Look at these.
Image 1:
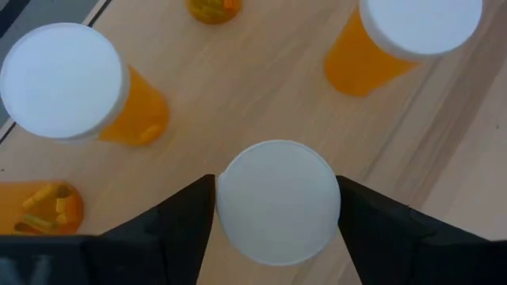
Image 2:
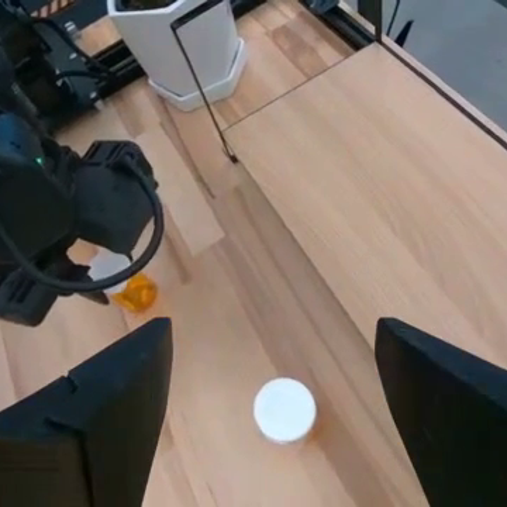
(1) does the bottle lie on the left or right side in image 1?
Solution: right
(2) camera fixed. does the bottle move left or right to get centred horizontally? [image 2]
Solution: right
